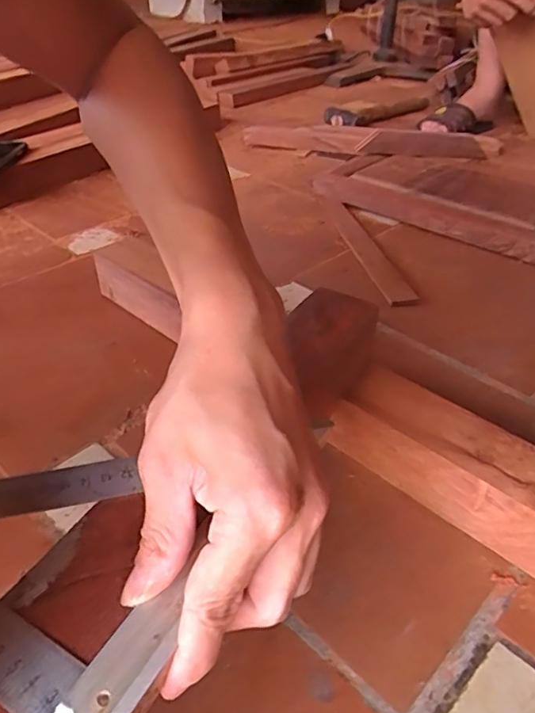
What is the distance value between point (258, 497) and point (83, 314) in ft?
1.53

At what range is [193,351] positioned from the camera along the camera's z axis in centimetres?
22.2

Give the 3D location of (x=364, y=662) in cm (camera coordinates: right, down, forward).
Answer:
(5.6, 17.7, 31.4)

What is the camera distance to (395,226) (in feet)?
2.55

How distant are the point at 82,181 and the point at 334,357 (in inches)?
27.04

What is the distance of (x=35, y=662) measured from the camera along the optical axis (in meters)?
0.21

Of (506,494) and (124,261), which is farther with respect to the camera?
(124,261)

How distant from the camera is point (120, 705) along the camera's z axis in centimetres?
19.2

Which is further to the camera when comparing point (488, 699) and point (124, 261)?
point (124, 261)

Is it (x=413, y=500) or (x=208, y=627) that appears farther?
(x=413, y=500)

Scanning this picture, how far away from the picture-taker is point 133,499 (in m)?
0.27

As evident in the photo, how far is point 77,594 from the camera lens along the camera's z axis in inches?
9.09

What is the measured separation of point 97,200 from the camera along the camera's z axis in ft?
2.85

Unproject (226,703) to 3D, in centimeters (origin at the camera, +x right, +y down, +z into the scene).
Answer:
(-2.3, 19.0, 29.7)

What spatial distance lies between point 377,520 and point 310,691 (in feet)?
0.40

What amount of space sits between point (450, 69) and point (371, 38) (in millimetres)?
958

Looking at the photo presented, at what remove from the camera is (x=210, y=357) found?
219 mm

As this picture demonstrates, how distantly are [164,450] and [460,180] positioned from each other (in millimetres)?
747

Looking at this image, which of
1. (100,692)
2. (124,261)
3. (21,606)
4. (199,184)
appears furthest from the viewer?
(124,261)

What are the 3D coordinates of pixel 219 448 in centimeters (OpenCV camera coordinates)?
(-1.8, 3.5, 20.4)

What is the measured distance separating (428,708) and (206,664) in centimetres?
16.2

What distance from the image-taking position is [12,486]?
27.2cm

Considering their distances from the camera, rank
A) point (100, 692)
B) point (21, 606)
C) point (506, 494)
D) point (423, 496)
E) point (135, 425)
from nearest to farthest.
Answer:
point (100, 692), point (21, 606), point (506, 494), point (423, 496), point (135, 425)
